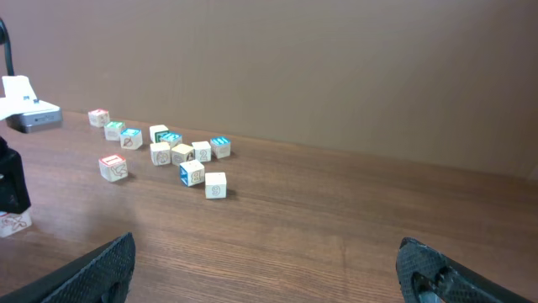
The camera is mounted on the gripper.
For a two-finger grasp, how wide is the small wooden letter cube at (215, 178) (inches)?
About 1.2 inches
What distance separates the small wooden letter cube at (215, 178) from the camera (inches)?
About 16.4 inches
